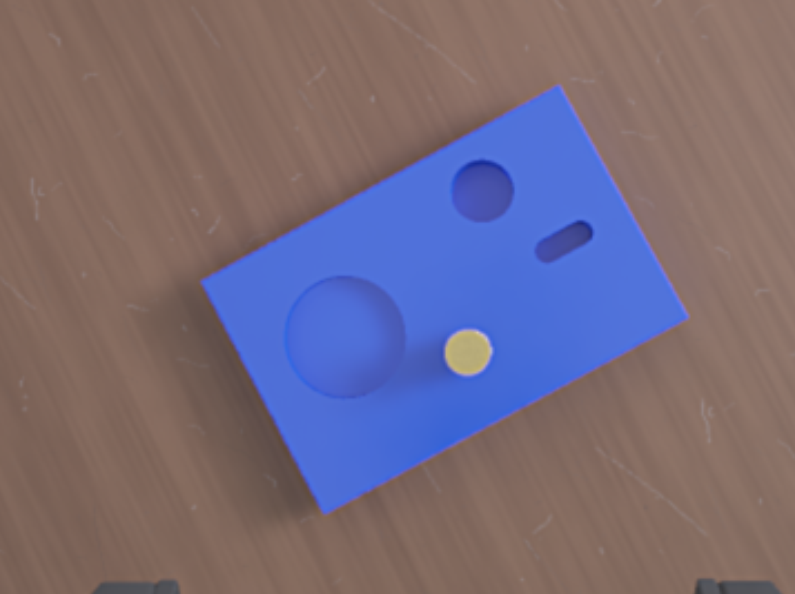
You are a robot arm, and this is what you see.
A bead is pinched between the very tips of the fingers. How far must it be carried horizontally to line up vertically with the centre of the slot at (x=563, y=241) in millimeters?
66
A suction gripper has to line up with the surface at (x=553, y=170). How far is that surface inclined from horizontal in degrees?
0
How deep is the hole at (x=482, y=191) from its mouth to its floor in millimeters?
10
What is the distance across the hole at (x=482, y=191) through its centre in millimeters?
19
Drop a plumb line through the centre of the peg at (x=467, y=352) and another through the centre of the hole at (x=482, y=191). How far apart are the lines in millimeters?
47
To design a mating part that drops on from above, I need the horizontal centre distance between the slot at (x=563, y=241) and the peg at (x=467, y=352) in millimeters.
42
